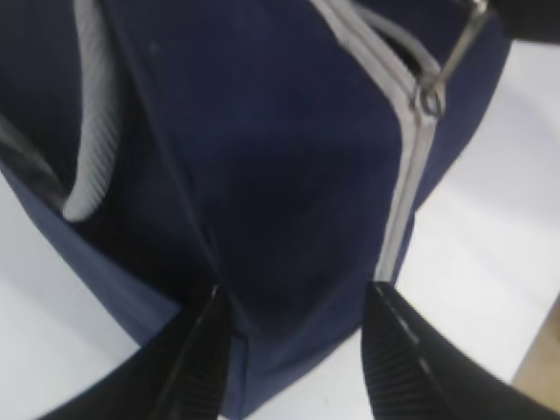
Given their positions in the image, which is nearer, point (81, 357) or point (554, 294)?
point (81, 357)

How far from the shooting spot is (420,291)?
356mm

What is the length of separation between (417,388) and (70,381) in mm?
257

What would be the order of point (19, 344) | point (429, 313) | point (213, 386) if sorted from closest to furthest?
point (213, 386)
point (19, 344)
point (429, 313)

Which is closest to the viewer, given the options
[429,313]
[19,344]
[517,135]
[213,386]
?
[213,386]

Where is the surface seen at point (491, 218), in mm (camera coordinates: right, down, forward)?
(178, 7, 395)

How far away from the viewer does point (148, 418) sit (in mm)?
65

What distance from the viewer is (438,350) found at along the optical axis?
0.283 feet

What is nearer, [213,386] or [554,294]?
[213,386]

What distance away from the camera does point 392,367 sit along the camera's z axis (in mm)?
94

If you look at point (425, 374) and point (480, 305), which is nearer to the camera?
point (425, 374)

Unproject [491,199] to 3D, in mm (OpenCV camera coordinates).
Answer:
(182, -10, 402)

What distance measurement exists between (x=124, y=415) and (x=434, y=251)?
33.6 centimetres

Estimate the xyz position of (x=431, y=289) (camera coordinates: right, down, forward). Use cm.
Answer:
(11.5, 6.0, 35.9)

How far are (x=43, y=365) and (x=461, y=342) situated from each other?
0.280 meters

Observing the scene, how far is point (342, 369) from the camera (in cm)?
32.2

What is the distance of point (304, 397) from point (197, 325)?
24.1 centimetres

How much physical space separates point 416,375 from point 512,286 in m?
0.340

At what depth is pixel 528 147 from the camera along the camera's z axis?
0.434 metres

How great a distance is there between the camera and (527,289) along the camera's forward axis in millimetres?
379

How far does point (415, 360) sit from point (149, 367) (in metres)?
0.045

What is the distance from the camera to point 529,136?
439 millimetres

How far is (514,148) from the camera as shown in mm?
429
